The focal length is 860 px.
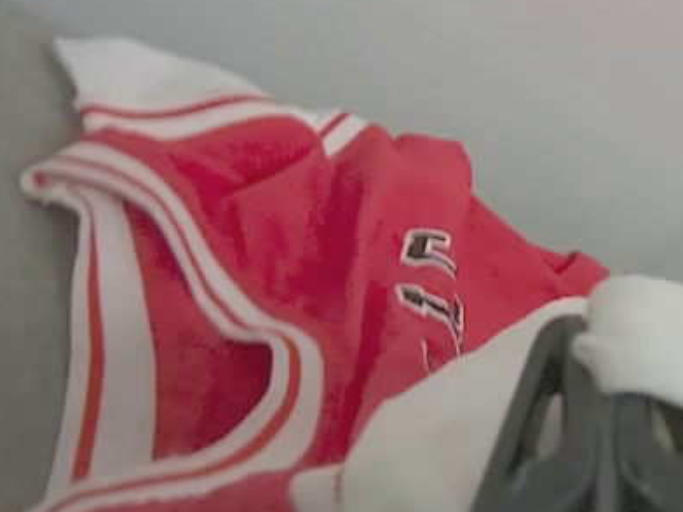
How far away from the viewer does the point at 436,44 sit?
502mm

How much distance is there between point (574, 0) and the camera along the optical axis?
0.484 metres

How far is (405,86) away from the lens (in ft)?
1.714

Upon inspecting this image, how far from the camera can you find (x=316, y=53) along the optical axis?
0.499m

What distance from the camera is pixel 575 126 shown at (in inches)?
22.07

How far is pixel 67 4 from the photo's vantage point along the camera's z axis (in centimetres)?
46.4

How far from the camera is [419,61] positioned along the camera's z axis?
1.671ft

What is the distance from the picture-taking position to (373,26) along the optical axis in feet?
1.606
